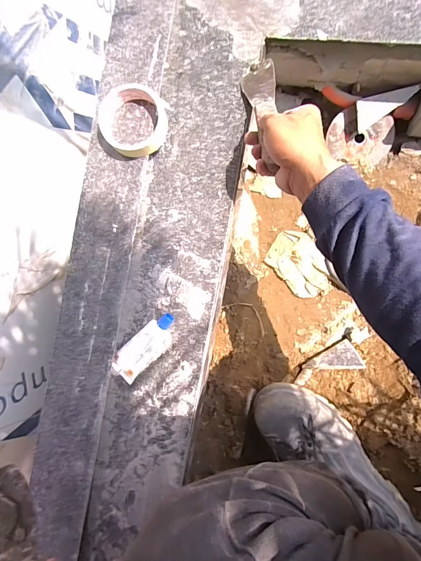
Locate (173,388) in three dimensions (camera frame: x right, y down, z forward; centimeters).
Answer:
(-5.1, 14.8, 44.0)

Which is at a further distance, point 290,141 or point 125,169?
point 125,169

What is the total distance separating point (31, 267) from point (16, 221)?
0.092 metres

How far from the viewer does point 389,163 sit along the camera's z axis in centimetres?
55.4

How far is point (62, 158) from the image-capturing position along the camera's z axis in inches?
25.84

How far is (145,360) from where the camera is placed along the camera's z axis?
0.433 metres

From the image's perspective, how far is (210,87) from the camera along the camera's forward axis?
0.453m

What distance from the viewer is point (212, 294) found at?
439 millimetres

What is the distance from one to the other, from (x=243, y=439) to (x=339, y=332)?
0.251 m

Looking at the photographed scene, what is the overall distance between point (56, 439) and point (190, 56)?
1.861 ft

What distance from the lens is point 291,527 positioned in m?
0.191

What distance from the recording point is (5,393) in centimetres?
61.3

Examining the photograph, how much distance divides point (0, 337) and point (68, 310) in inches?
9.57

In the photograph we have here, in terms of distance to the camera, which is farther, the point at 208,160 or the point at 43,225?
the point at 43,225

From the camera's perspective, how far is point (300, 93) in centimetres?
57.5

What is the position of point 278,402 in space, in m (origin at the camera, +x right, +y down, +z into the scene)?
(0.111, 0.198, 0.522)

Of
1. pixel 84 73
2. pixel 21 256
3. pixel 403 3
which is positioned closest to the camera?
pixel 403 3

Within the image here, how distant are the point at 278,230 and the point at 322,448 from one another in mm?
364

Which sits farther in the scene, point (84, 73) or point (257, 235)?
point (84, 73)

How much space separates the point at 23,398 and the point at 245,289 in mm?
501

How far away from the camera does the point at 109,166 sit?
0.447m

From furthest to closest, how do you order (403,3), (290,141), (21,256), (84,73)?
(84,73) > (21,256) > (403,3) > (290,141)

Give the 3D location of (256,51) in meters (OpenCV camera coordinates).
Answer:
(0.063, -0.318, 0.447)
